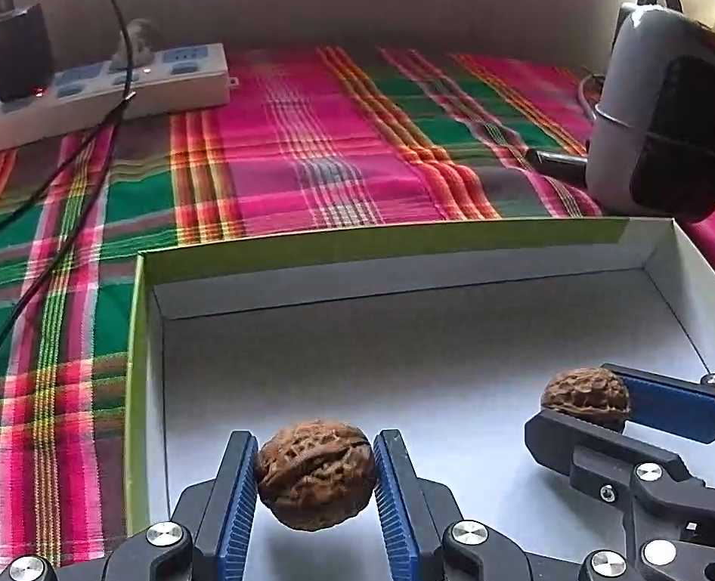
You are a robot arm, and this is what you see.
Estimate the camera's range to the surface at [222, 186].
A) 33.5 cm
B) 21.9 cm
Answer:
B) 21.9 cm
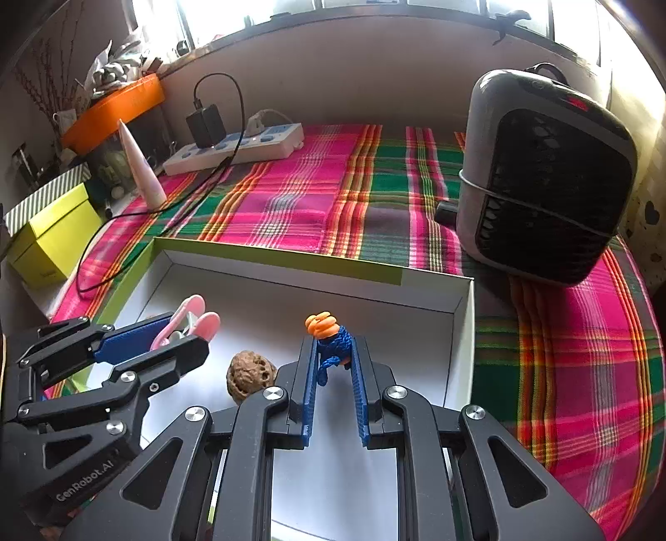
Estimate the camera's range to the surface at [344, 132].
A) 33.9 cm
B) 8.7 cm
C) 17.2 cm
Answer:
A) 33.9 cm
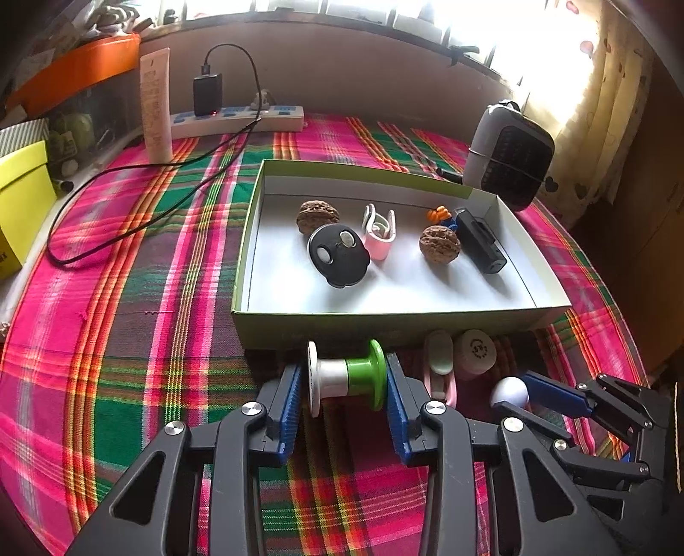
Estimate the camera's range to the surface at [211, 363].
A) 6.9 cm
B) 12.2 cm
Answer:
B) 12.2 cm
